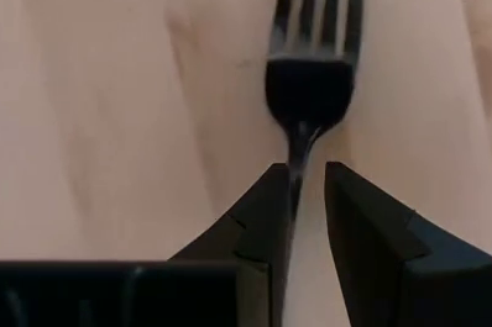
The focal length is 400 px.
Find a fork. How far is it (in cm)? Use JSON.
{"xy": [309, 73], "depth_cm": 10.8}
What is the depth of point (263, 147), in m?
0.130
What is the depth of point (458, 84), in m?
0.124
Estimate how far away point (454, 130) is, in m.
0.125
